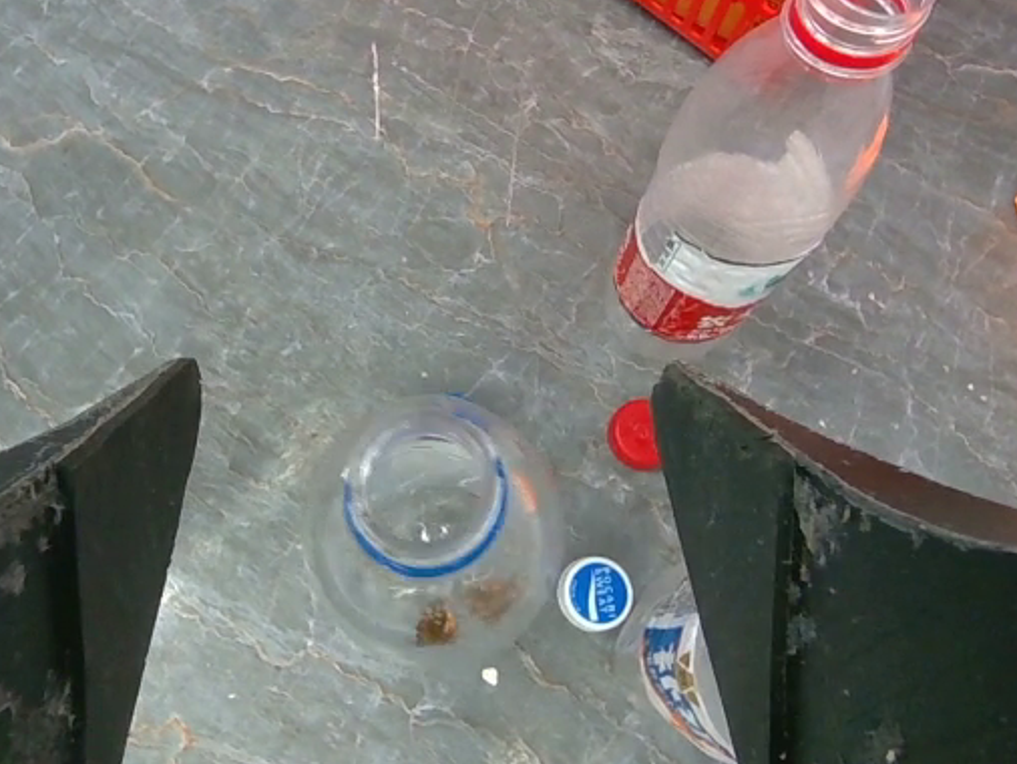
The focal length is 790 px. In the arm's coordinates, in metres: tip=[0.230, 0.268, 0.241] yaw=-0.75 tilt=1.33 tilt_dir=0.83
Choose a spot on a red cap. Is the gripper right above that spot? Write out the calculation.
Red cap: pixel (634, 445)
Where the gripper would land: (443, 538)
Offset right in the image ≈ 0.087 m
Offset up in the image ≈ 0.039 m
Image right, in the arm's axes = (cos(yaw), sin(yaw)) = (cos(-0.75), sin(-0.75)) = (0.732, -0.682)
Image up, in the arm's axes = (-sin(yaw), cos(yaw)) = (0.682, 0.732)
Move = offset right · image right + offset up · image up = 0.087 · (0.732, -0.682) + 0.039 · (0.682, 0.732) = (0.090, -0.031) m
Goal = tip + move = (0.230, 0.268) + (0.090, -0.031) = (0.320, 0.237) m
Distance to move = √(0.090² + (-0.031)²) = 0.095 m
Lined up (within 0.02 m)? 0.095 ≥ 0.02, so no
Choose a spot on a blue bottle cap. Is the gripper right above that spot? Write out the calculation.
Blue bottle cap: pixel (593, 594)
Where the gripper would land: (443, 538)
Offset right in the image ≈ 0.063 m
Offset up in the image ≈ -0.025 m
Image right, in the arm's axes = (cos(yaw), sin(yaw)) = (cos(-0.75), sin(-0.75)) = (0.732, -0.682)
Image up, in the arm's axes = (-sin(yaw), cos(yaw)) = (0.682, 0.732)
Move = offset right · image right + offset up · image up = 0.063 · (0.732, -0.682) + (-0.025) · (0.682, 0.732) = (0.029, -0.061) m
Goal = tip + move = (0.230, 0.268) + (0.029, -0.061) = (0.259, 0.207) m
Distance to move = √(0.029² + (-0.061)²) = 0.068 m
Lined up (within 0.02 m)? 0.068 ≥ 0.02, so no
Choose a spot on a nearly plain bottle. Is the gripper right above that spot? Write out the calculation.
Nearly plain bottle: pixel (772, 143)
Where the gripper would land: (443, 538)
Offset right in the image ≈ 0.098 m
Offset up in the image ≈ 0.084 m
Image right, in the arm's axes = (cos(yaw), sin(yaw)) = (cos(-0.75), sin(-0.75)) = (0.732, -0.682)
Image up, in the arm's axes = (-sin(yaw), cos(yaw)) = (0.682, 0.732)
Move = offset right · image right + offset up · image up = 0.098 · (0.732, -0.682) + 0.084 · (0.682, 0.732) = (0.129, -0.005) m
Goal = tip + move = (0.230, 0.268) + (0.129, -0.005) = (0.359, 0.263) m
Distance to move = √(0.129² + (-0.005)²) = 0.129 m
Lined up (within 0.02 m)? 0.129 ≥ 0.02, so no
